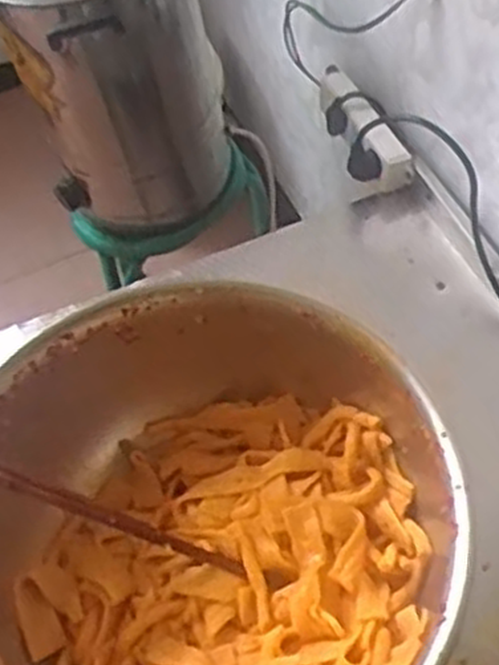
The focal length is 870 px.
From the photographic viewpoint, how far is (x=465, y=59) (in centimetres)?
79.2

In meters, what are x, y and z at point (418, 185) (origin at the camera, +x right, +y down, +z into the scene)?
(0.191, -0.166, 0.965)

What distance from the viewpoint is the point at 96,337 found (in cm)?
74.6

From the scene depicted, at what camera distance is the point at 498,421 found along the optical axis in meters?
0.83

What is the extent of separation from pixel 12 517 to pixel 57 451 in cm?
9.6

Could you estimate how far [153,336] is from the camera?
0.76 meters

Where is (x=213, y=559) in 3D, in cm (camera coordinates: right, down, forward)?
(-2.8, 18.0, 71.9)

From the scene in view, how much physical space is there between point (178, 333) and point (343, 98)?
39.4 centimetres

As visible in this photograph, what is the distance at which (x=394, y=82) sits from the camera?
3.064 feet

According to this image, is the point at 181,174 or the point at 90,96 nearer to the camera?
the point at 90,96

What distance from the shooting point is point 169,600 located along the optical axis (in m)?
0.72

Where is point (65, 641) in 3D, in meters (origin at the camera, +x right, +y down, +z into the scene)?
(-0.145, 0.245, 0.729)

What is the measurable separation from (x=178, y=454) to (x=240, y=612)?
169 millimetres

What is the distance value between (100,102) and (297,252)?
0.31 m

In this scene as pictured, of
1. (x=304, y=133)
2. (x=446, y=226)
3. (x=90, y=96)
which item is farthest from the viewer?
(x=304, y=133)

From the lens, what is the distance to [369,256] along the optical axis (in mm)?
966

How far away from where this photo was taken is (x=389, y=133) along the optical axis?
0.92 m

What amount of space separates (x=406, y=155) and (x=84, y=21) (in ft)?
1.23

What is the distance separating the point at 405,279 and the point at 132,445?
33.9cm

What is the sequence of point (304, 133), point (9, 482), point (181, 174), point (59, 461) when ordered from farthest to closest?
point (304, 133) > point (181, 174) > point (59, 461) > point (9, 482)

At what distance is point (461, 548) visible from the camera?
0.59m

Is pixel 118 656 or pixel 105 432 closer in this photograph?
pixel 118 656

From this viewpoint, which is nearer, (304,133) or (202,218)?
(202,218)
